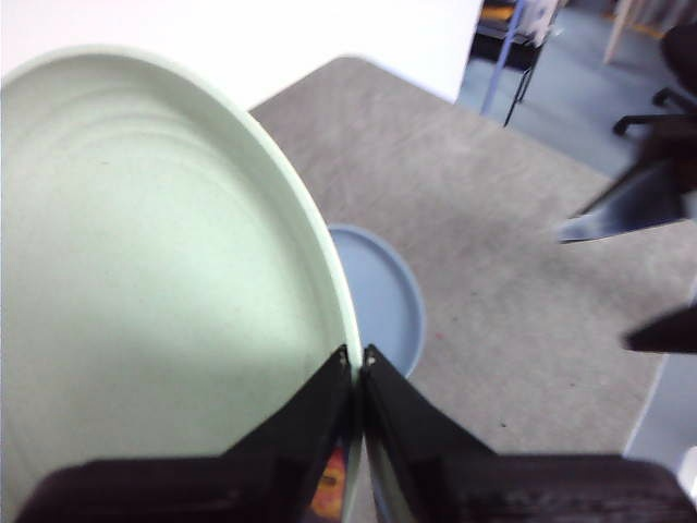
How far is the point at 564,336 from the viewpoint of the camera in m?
0.677

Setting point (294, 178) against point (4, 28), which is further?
point (4, 28)

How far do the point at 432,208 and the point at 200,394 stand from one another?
67.9cm

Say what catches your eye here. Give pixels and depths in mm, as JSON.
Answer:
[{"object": "green plate", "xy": [142, 294], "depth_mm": 174}]

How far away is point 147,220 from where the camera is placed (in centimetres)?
17.0

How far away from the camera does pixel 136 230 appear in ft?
0.560

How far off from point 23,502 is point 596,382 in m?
0.629

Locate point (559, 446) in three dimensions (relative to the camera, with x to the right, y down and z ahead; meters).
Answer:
(0.237, 0.216, 0.583)

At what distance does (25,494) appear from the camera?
0.184 metres

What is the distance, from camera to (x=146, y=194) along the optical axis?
0.168 m

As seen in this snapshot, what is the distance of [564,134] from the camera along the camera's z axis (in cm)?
221.9

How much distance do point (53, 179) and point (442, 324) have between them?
0.564 metres

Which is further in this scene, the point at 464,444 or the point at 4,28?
the point at 4,28

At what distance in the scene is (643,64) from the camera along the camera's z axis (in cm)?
262.8

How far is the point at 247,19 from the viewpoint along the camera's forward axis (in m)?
0.821

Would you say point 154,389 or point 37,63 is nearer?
point 37,63

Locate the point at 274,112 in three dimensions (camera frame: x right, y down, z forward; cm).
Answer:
(-15.5, -28.5, 94.2)

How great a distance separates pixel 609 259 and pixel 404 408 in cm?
77.2
